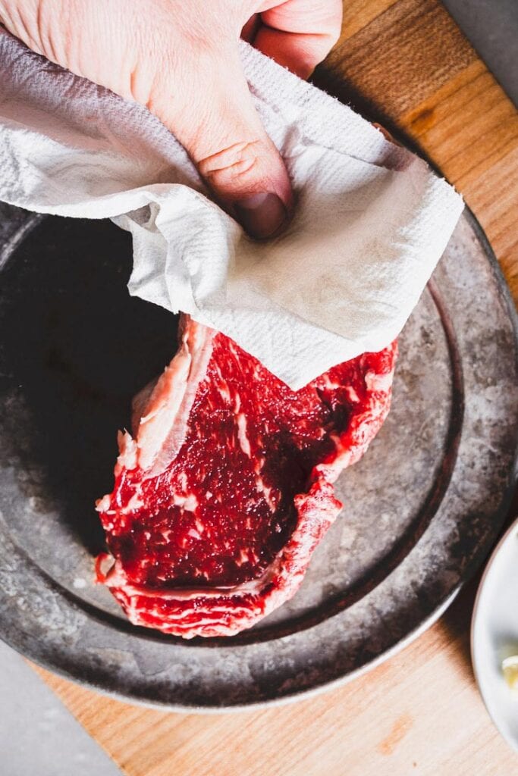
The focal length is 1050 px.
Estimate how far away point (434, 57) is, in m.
0.418
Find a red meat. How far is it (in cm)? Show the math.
Location: (230, 484)
Opposite edges: (132, 621), (393, 345)
Size in the image = sqrt((393 - 132)^2 + (621 - 345)^2) = 380 px
Real size: about 14.5 cm
Distance = focal length * real size / size in the image = 1050 * 14.5 / 380 = 40.1 cm
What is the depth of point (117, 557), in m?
0.401
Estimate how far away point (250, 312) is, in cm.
35.8
